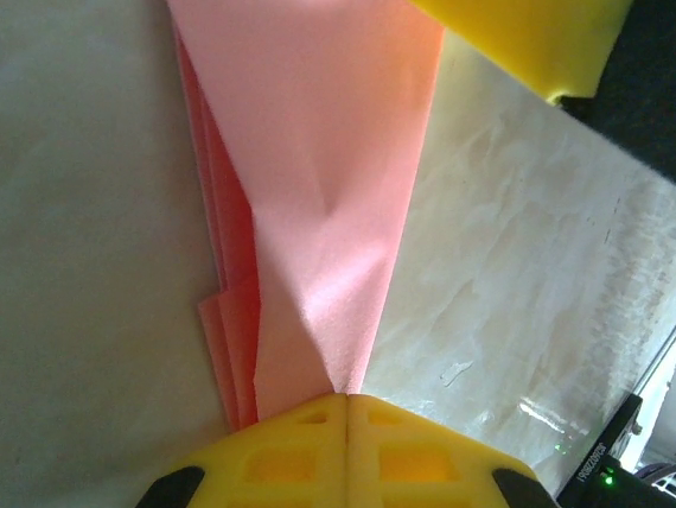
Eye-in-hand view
> What distance is the spot at (476,328) from the camera at?
(a) 27.1 cm
(b) 13.9 cm
(b) 13.9 cm
> Please identify which of the spot at (365,215) and the spot at (18,408) is nearest the camera.
(a) the spot at (365,215)
(b) the spot at (18,408)
(b) the spot at (18,408)
> camera to the paper near (316,173) distance pls
(a) 6.9 cm
(b) 4.1 cm
(a) 6.9 cm
> The spot at (368,13) further away than the spot at (521,334)?
(a) No
(b) Yes
(a) No
